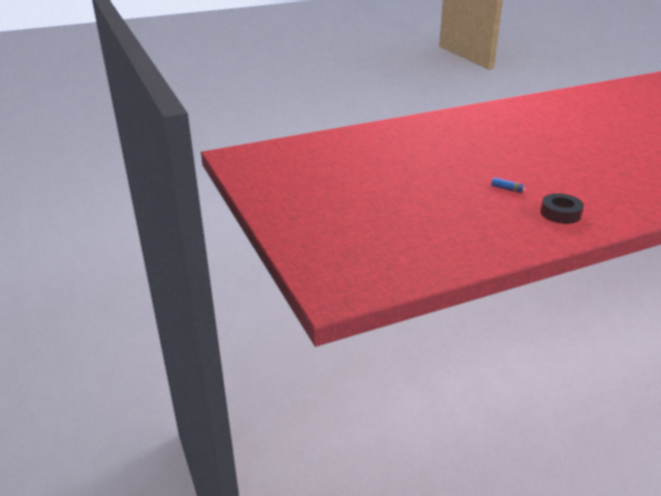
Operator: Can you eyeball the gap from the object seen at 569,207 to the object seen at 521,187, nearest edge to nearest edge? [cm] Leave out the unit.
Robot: 4
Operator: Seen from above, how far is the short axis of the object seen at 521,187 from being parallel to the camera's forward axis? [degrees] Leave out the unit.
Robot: 32
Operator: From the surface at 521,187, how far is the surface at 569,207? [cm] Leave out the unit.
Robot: 8
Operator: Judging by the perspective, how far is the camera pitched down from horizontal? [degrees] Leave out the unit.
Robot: 33
